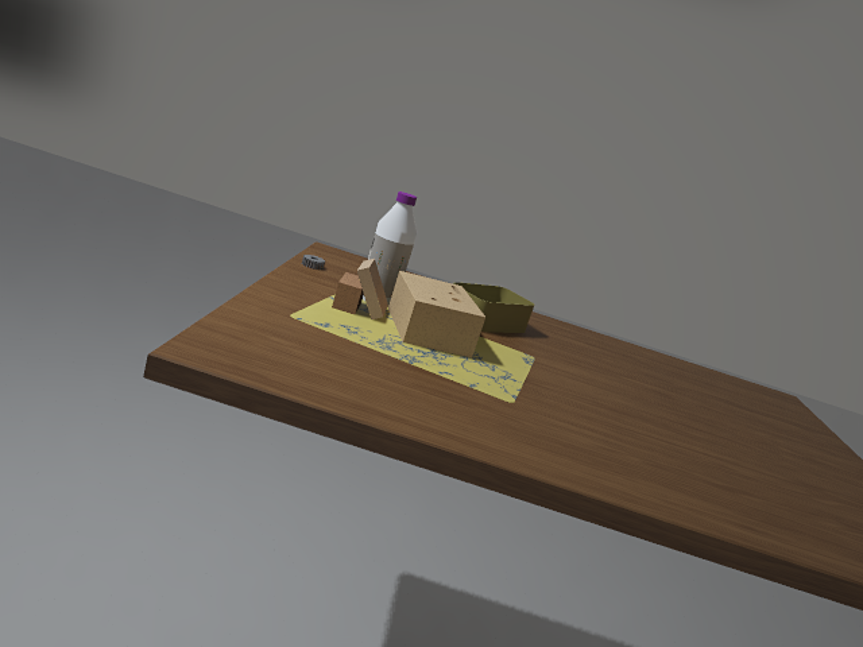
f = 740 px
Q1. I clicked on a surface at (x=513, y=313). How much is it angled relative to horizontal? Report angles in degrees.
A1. 90°

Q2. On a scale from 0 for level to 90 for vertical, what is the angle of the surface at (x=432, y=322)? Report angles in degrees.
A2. 90°

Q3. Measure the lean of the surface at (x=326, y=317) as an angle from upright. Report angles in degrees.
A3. 90°

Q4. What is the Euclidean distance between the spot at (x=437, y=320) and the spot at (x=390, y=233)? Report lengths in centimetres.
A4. 18.0 centimeters

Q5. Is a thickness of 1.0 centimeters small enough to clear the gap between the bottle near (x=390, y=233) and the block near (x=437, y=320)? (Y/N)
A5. N

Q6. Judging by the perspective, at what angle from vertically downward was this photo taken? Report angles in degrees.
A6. 74°

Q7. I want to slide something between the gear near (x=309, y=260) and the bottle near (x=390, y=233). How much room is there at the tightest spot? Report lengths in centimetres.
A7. 9.7 centimeters

